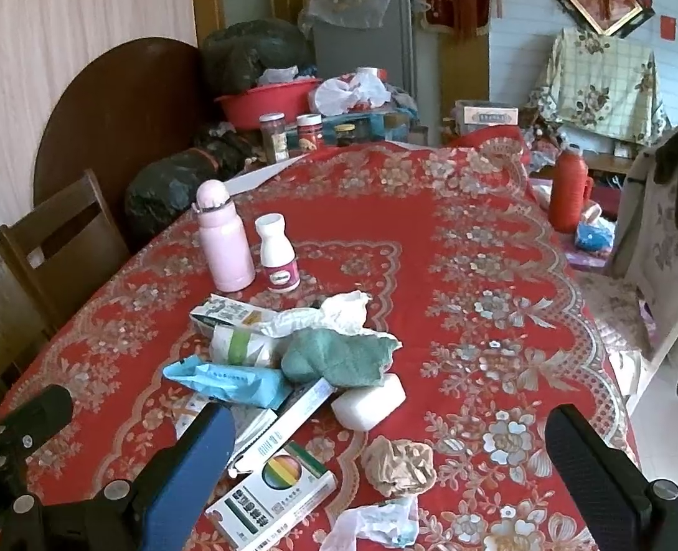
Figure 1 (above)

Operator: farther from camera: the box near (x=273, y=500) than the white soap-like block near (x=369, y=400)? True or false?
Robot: false
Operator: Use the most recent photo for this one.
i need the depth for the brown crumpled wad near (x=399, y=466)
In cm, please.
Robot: Close to 25.6 centimeters.
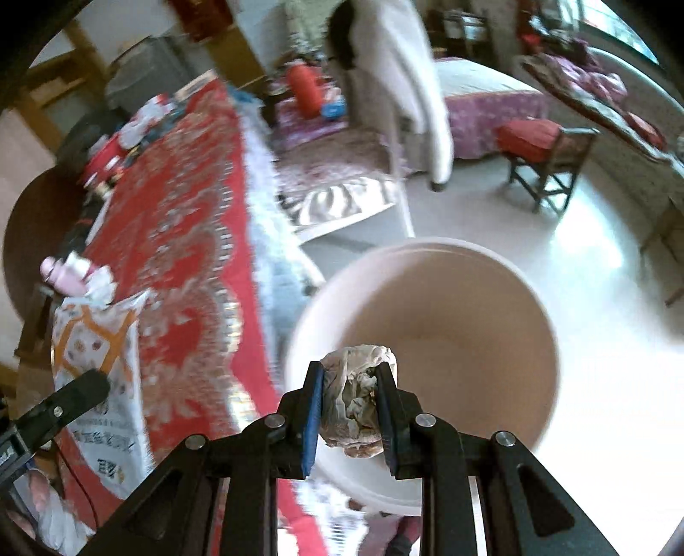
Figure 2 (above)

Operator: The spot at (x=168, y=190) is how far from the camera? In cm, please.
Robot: Roughly 46.5 centimeters.
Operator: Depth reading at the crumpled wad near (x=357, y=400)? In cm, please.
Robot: The camera is 10.3 centimeters from the crumpled wad near (x=357, y=400).
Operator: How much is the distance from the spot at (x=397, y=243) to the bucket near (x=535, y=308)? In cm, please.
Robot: That's roughly 15.8 centimeters.
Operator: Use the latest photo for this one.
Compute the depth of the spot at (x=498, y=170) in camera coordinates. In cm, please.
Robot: I'd estimate 115.3 centimeters.
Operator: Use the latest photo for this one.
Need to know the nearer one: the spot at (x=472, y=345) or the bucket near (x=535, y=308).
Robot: I'd say the bucket near (x=535, y=308).
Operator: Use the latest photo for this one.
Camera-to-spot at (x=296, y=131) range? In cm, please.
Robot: I'd estimate 104.4 centimeters.
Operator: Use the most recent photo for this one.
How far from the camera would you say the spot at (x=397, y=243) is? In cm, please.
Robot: About 27.2 centimeters.
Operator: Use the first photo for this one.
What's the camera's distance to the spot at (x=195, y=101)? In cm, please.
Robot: Looks like 149.1 centimeters.
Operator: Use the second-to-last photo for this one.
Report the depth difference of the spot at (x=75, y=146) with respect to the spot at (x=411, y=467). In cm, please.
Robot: by 76.3 centimeters
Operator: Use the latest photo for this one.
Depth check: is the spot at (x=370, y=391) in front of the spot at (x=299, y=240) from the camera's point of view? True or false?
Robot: true
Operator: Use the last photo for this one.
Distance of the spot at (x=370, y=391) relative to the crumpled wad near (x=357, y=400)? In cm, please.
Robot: Around 0.6 centimeters.
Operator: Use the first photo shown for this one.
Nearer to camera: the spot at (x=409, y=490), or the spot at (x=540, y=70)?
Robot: The spot at (x=409, y=490) sits closer.
